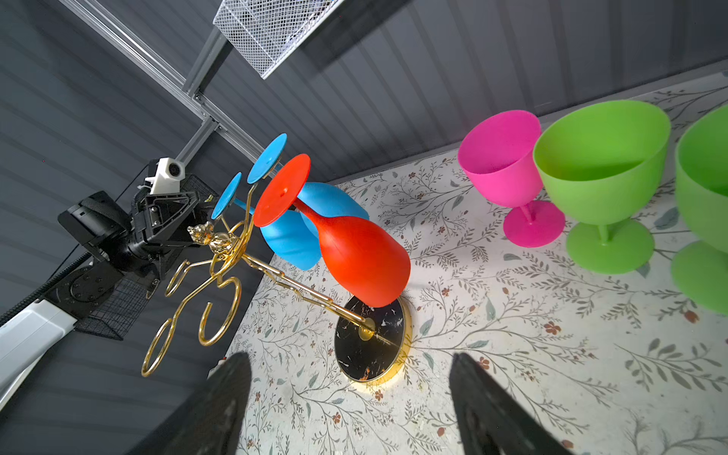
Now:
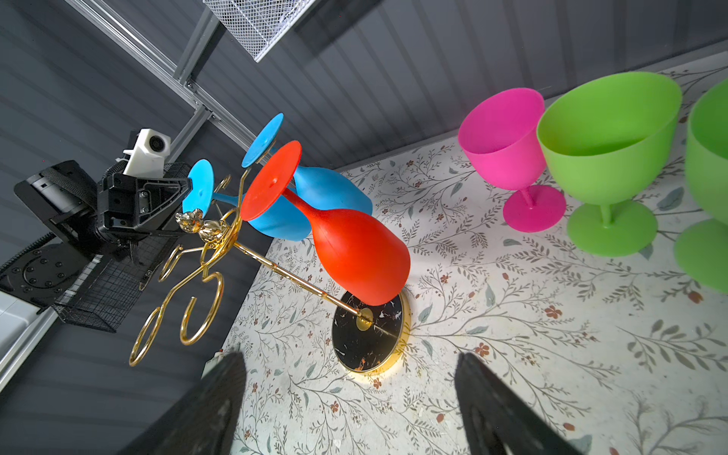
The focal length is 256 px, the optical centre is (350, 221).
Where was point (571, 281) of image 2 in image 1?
[570, 297]
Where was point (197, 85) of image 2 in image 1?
[205, 97]
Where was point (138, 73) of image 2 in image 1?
[148, 86]
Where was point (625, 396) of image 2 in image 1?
[622, 414]
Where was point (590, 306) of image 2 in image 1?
[589, 323]
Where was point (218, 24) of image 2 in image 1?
[227, 42]
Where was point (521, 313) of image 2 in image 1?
[520, 328]
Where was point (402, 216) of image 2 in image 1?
[404, 228]
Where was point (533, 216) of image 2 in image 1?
[532, 231]
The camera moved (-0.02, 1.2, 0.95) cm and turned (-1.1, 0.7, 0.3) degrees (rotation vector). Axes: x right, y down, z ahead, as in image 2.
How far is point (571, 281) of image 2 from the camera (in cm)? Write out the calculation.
In image 1: (570, 297)
Lens distortion: small
With the camera's turn undone = (570, 297) rotated by (1.1, -0.7, -0.3) degrees = (564, 290)
Disparity in y = 290 - 281 = 9 px, too small to triangulate
Estimated depth ≈ 29.8 cm
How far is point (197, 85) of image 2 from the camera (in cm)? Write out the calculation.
In image 1: (205, 97)
Lens distortion: small, but non-square pixels can throw off triangulation
Estimated depth ≈ 76.5 cm
